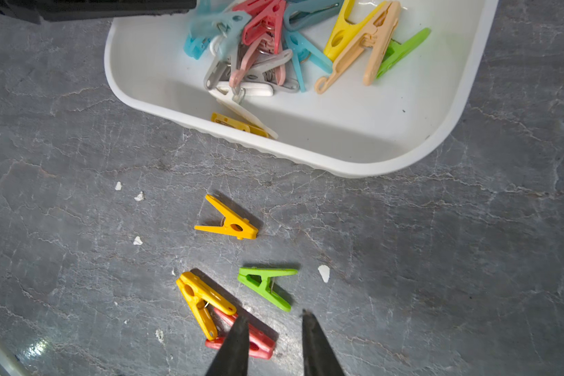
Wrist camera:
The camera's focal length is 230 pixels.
In the gripper's forward direction, the gap from the tips to the white storage box at (293, 156) measures 7 centimeters.
Measured sideways from the fingers, the position of the yellow clothespin at (227, 223) is 4 centimeters to the left.
In the gripper's frame, the white storage box at (293, 156) sits relative to its pointing line, up or down, at 5 centimeters up.
To line up with the white storage box at (293, 156), the gripper must shift right.
